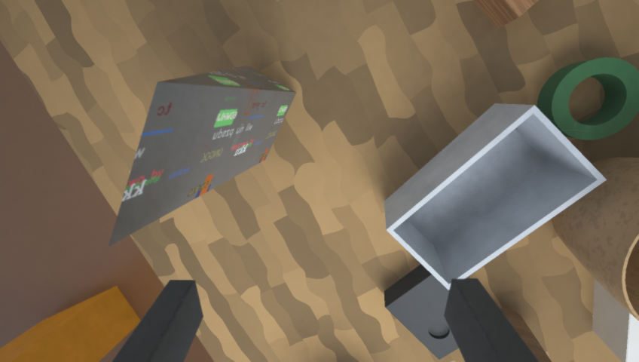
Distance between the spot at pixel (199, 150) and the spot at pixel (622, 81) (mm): 253
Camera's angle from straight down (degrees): 18
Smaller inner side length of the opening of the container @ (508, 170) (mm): 53
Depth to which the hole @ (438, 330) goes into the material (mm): 3
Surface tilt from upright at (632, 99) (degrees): 90
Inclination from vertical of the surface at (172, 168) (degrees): 0
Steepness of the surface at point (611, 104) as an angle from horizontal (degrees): 90
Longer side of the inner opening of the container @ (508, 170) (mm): 104
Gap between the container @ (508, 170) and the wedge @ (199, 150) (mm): 107
